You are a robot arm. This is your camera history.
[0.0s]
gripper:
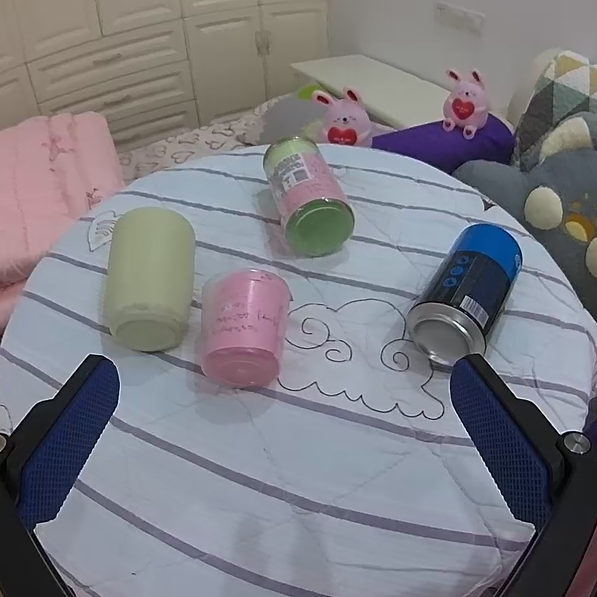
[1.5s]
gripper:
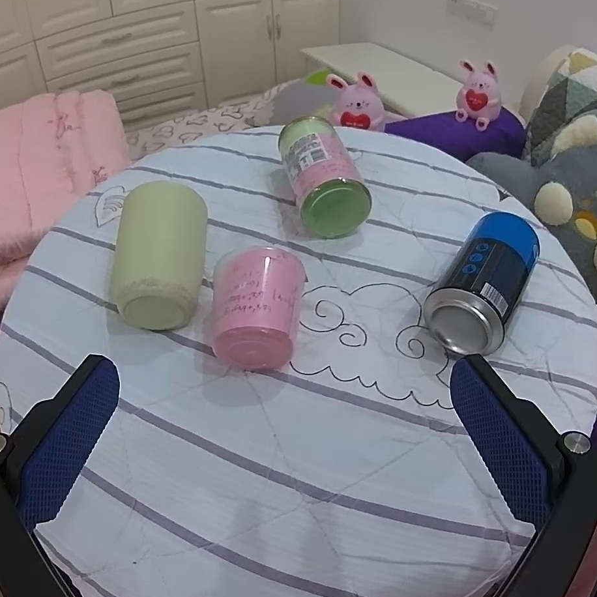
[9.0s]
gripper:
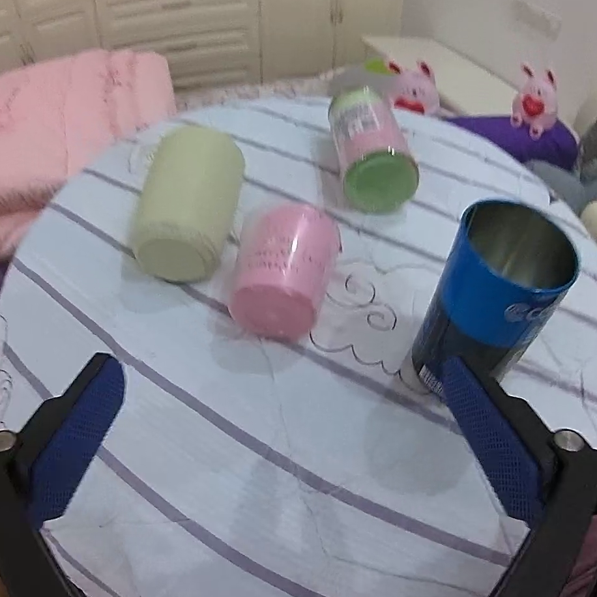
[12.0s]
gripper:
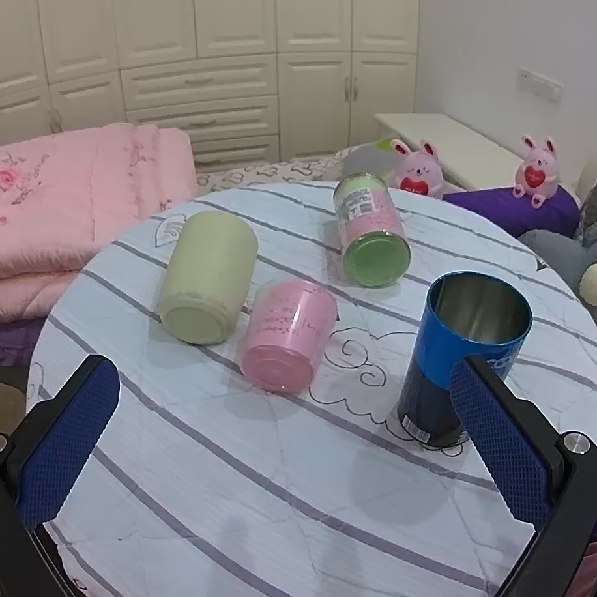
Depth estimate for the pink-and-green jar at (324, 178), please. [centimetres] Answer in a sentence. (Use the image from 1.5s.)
It's roughly 34.4 cm from the lens.
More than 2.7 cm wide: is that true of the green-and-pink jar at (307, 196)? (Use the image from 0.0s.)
Yep
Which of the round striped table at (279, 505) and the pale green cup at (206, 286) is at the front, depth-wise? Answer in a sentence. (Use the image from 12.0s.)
The round striped table is nearer the lens.
